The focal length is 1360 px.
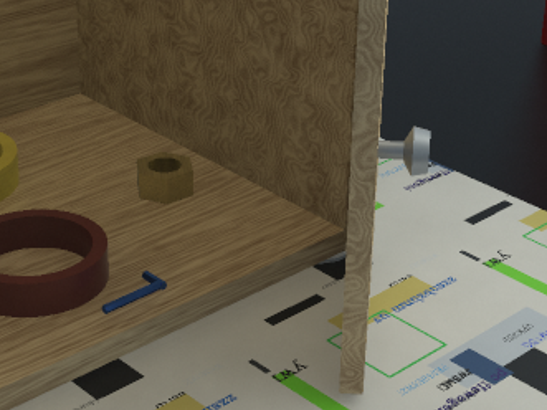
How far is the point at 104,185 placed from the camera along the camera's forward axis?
98.6cm

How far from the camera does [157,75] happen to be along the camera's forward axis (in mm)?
1042

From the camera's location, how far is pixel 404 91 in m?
2.897

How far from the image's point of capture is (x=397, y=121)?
2761mm
